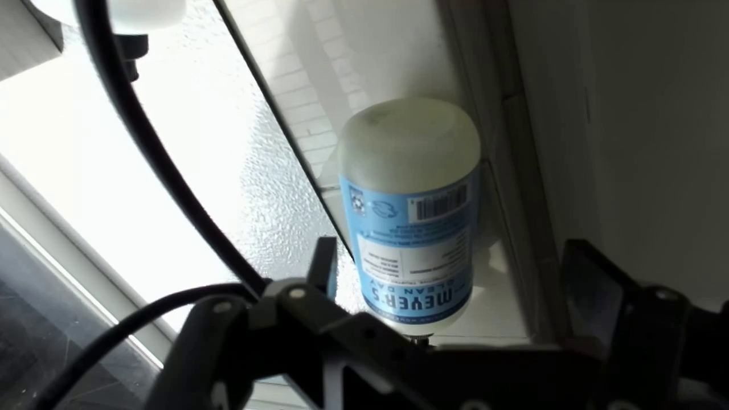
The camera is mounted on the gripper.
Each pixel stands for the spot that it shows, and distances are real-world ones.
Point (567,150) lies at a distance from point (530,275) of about 9.7 cm.
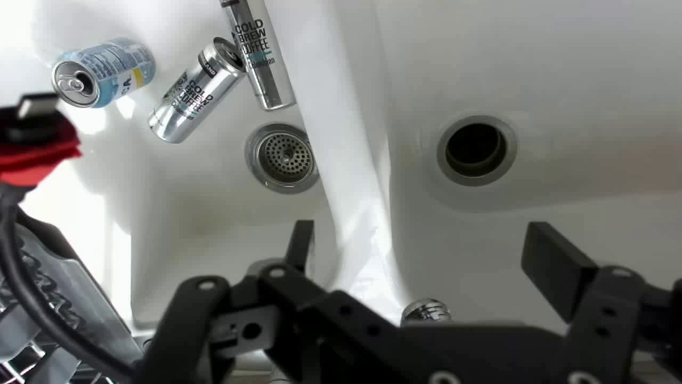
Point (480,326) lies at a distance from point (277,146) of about 39.1 cm.
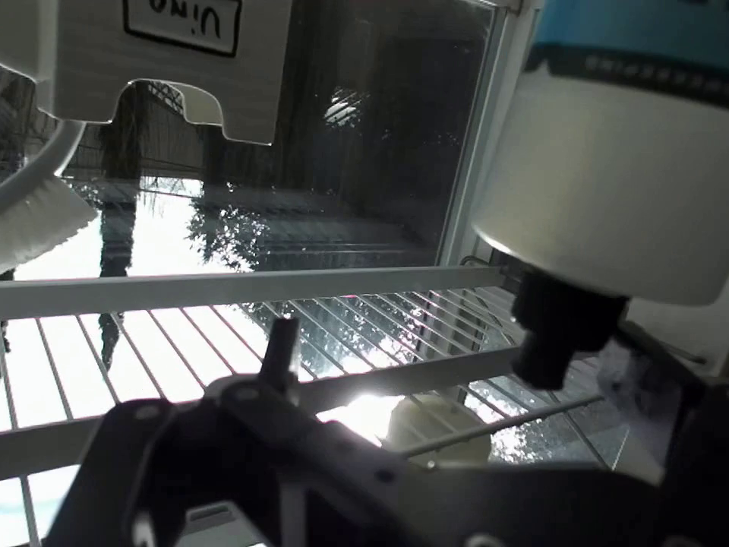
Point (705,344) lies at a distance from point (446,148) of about 35.6 cm.
